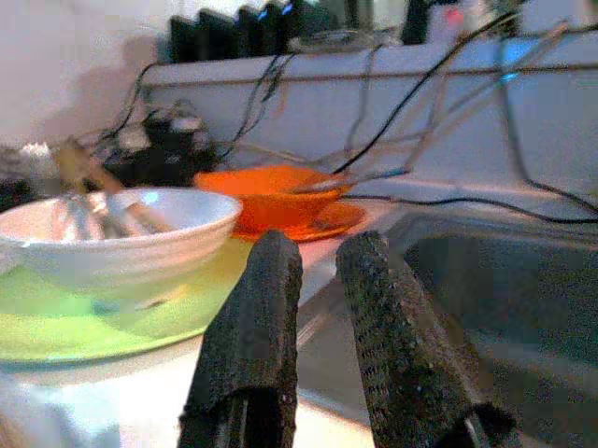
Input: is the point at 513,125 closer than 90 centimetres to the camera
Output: yes
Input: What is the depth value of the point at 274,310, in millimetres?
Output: 68 millimetres
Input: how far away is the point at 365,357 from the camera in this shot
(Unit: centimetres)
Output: 7.7 centimetres
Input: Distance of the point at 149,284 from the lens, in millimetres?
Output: 246 millimetres
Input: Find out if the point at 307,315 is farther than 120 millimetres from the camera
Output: yes
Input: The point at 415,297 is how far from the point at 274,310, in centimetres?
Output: 2.6 centimetres
